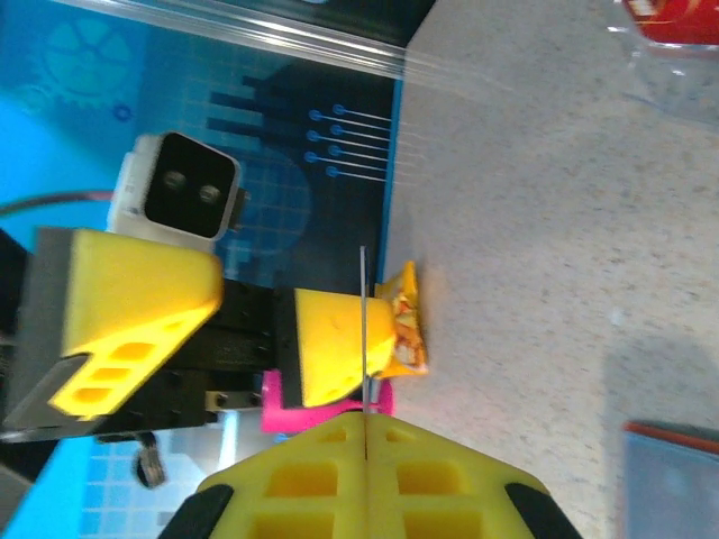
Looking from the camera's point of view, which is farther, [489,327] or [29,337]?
[489,327]

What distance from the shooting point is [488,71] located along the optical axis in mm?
429

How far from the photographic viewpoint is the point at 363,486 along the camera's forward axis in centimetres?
6.3

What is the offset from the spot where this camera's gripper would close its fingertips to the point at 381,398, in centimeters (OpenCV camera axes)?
(2.7, 13.7, 51.4)

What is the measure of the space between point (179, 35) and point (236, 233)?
1.083ft

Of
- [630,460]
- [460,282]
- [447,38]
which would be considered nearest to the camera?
[630,460]

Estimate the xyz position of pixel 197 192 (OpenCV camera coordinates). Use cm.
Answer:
(-7.7, -3.8, 20.5)

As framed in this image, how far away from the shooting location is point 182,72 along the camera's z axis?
698 millimetres

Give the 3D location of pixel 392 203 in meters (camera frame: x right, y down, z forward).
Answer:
(0.049, -0.109, 0.685)

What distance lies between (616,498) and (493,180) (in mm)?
263

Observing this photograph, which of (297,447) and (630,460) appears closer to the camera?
(297,447)

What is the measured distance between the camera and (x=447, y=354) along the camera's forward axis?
44.3cm

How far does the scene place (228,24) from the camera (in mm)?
698

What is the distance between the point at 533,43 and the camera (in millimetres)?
358

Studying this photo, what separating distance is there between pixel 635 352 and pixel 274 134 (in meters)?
0.639

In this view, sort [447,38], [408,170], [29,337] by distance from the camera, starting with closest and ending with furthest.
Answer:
[29,337], [447,38], [408,170]

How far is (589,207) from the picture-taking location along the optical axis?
0.904 feet

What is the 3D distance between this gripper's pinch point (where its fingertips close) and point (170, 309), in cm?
5.9

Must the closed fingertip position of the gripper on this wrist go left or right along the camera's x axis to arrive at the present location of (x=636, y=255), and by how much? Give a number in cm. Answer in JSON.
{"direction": "right", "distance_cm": 14.8}

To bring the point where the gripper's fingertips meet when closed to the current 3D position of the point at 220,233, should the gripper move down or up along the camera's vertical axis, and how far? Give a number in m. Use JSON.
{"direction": "up", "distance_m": 0.055}

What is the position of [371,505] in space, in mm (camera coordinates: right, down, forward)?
(1, 31, 58)

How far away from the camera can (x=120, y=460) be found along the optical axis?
0.625m

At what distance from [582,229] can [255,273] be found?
21.09 inches

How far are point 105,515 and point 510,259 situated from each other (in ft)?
2.141

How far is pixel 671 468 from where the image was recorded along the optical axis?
7.64 inches

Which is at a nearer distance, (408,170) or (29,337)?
(29,337)

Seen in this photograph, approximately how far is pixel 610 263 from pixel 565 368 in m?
0.073
